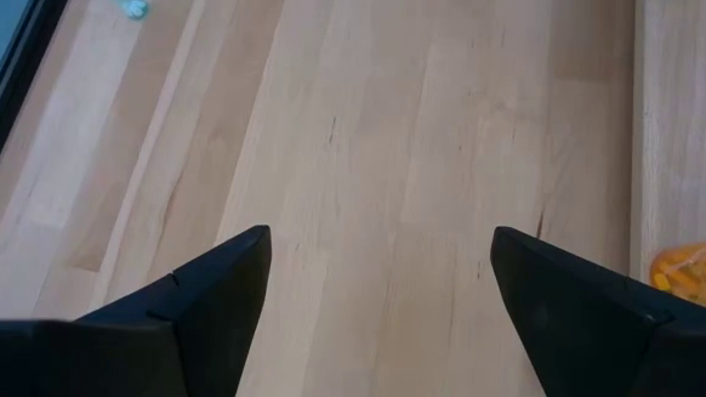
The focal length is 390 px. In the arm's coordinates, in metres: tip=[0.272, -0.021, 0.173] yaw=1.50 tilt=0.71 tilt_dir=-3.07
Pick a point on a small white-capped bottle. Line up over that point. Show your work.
Small white-capped bottle: at (135, 4)
Spot straight below the gripper: (391, 297)
Gap right in the image ≈ -0.237 m
Gap up in the image ≈ 0.276 m
Image right, in the arm's axes = (cos(yaw), sin(yaw)) = (cos(1.50), sin(1.50)) = (0.071, 0.997)
Image up, in the arm's axes = (-sin(yaw), cos(yaw)) = (-0.997, 0.071)
Move = gap right × image right + gap up × image up = -0.237 × (0.071, 0.997) + 0.276 × (-0.997, 0.071) = (-0.292, -0.217) m
Target = tip + move = (0.272, -0.021) + (-0.292, -0.217) = (-0.020, -0.238) m
Length of the move = √((-0.292)² + (-0.217)²) = 0.364 m
Already lined up (within 0.02 m)? 0.364 ≥ 0.02, so no
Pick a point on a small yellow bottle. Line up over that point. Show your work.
Small yellow bottle: at (689, 268)
Spot straight below the gripper: (391, 297)
Gap right in the image ≈ 0.163 m
Gap up in the image ≈ 0.009 m
Image right, in the arm's axes = (cos(yaw), sin(yaw)) = (cos(1.50), sin(1.50)) = (0.071, 0.997)
Image up, in the arm's axes = (-sin(yaw), cos(yaw)) = (-0.997, 0.071)
Move = gap right × image right + gap up × image up = 0.163 × (0.071, 0.997) + 0.009 × (-0.997, 0.071) = (0.003, 0.163) m
Target = tip + move = (0.272, -0.021) + (0.003, 0.163) = (0.275, 0.142) m
Length of the move = √(0.003² + 0.163²) = 0.163 m
Already lined up (within 0.02 m)? 0.163 ≥ 0.02, so no
